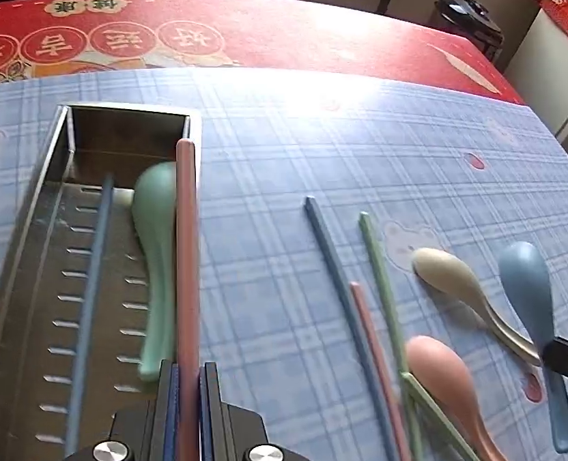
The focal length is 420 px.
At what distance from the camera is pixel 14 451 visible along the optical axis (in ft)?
0.490

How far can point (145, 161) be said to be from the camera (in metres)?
0.281

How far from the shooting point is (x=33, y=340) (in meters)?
0.186

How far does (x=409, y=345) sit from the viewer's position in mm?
261

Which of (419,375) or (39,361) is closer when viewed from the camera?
(39,361)

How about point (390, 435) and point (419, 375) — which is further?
point (419, 375)

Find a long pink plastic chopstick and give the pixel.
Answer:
(188,247)

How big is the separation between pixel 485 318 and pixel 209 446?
276 millimetres

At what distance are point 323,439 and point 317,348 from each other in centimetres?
5.4

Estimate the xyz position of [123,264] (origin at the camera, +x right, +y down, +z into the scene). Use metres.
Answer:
(-0.093, 0.019, 0.231)

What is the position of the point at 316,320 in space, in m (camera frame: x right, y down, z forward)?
(0.021, 0.054, 0.252)

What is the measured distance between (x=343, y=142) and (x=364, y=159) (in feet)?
0.080

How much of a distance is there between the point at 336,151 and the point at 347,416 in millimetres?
220

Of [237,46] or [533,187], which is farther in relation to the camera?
[533,187]

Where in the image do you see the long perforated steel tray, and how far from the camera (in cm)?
(46,247), 21.9 cm

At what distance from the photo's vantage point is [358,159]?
362mm

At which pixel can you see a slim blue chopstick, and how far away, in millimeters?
(91,302), 208 millimeters

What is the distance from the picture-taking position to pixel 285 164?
32.7 centimetres

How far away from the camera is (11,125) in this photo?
0.269 m

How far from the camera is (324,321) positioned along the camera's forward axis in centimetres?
25.3
